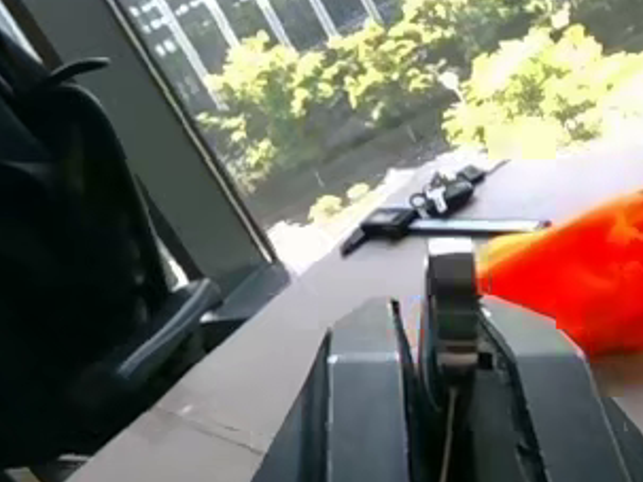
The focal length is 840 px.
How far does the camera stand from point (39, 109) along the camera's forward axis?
0.932 metres

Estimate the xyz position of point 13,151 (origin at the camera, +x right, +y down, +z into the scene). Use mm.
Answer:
(-332, -95, 914)

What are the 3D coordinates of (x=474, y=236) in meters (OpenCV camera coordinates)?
(0.123, -0.002, 0.679)

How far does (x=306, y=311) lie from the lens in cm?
73.0

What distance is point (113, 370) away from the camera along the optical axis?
35.69 inches

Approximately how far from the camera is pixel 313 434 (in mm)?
72

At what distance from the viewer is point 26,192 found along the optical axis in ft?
3.040

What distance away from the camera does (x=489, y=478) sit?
6.7 centimetres

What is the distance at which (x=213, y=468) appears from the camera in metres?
0.577

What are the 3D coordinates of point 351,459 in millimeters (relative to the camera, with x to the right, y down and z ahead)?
(2, 18, 67)

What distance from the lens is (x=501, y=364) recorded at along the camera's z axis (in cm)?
8.0

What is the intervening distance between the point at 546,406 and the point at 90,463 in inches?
26.67

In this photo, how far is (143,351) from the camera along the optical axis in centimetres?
92.4
